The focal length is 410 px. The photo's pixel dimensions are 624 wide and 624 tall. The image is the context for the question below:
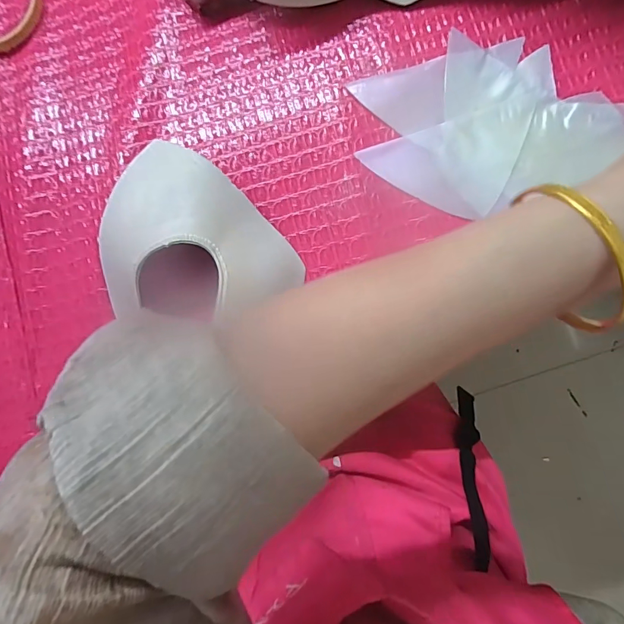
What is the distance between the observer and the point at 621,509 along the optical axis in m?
0.96

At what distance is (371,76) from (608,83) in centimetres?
18.3

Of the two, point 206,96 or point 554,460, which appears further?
point 554,460

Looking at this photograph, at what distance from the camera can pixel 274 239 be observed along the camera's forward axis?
32.3 centimetres

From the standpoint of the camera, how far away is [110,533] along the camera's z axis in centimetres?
11.1

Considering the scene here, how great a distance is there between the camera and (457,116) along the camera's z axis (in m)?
0.31

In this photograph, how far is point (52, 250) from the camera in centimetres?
36.7

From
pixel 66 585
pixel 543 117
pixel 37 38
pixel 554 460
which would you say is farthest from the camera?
pixel 554 460

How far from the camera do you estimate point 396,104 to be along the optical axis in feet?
1.06

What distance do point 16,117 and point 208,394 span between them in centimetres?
41.4

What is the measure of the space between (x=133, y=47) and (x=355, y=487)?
44.8 cm

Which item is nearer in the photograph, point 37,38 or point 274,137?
point 274,137

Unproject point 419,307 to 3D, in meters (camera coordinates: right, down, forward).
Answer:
(0.032, -0.002, 0.120)

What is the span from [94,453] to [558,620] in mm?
275

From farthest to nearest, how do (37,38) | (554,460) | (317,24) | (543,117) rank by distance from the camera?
(554,460) → (37,38) → (317,24) → (543,117)

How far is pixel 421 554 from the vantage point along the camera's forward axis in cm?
32.7

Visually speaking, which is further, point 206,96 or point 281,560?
point 206,96

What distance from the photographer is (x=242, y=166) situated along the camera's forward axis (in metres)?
0.34

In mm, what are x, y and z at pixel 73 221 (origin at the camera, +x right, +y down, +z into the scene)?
(-207, -80, 364)

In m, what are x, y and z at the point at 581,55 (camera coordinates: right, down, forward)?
(0.214, -0.203, 0.302)

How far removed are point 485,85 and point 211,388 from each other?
326mm

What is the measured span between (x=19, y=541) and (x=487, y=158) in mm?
336

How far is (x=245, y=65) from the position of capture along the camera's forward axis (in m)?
0.35
